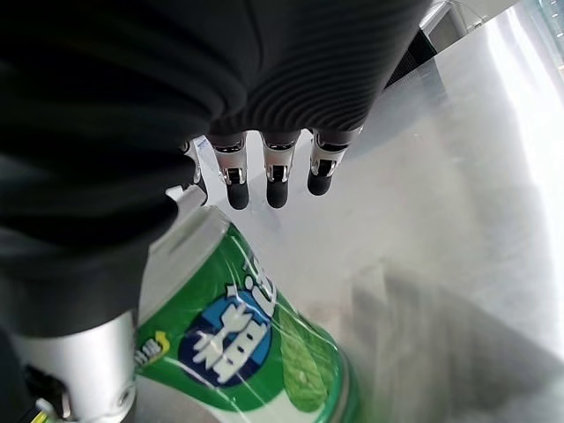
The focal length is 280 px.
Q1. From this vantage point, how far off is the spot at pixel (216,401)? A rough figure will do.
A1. ~93 mm

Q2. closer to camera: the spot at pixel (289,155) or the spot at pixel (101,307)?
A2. the spot at pixel (101,307)

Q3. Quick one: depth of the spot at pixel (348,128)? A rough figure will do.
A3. ~89 mm

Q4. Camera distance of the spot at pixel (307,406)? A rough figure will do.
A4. ~102 mm

